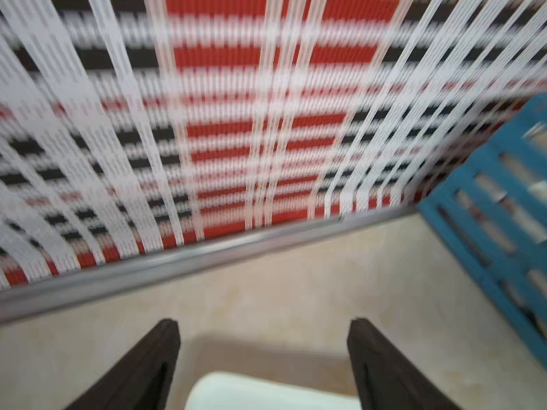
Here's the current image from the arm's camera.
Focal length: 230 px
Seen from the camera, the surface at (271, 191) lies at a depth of 35 centimetres.
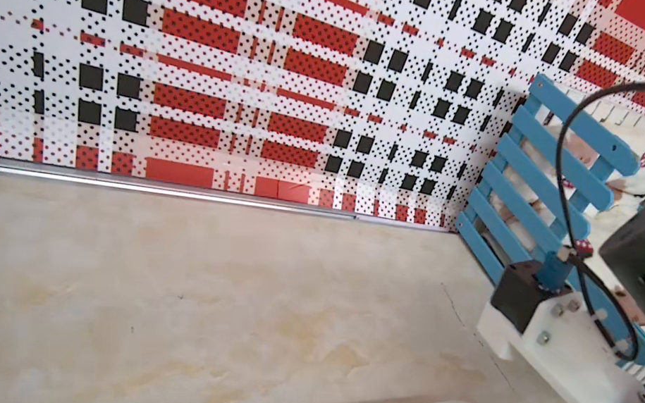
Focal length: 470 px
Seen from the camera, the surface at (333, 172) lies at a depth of 62 centimetres.
